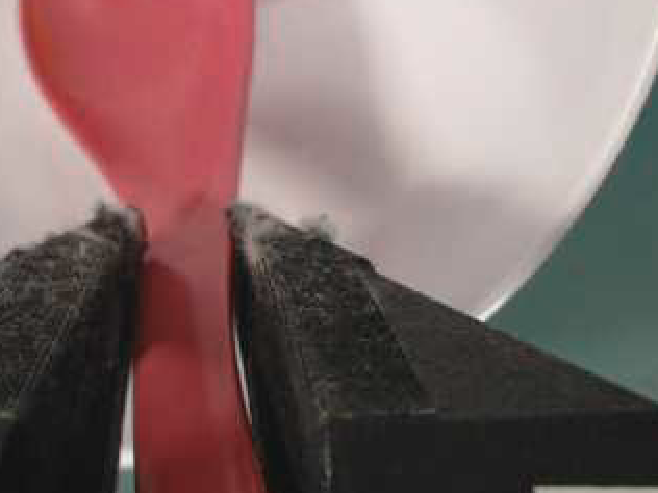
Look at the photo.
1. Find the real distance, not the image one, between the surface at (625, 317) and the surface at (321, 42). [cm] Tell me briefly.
Just about 7.3 cm.
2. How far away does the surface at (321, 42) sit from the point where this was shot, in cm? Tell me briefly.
The surface at (321, 42) sits about 21.6 cm away.
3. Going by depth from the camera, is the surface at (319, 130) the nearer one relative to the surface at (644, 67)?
No
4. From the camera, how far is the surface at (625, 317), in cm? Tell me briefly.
Roughly 24.1 cm.
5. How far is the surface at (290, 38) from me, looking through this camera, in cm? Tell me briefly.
Around 21.8 cm.
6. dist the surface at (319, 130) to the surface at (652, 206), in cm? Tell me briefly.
6.3 cm or so.
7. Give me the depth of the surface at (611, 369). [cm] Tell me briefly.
Close to 24.3 cm.
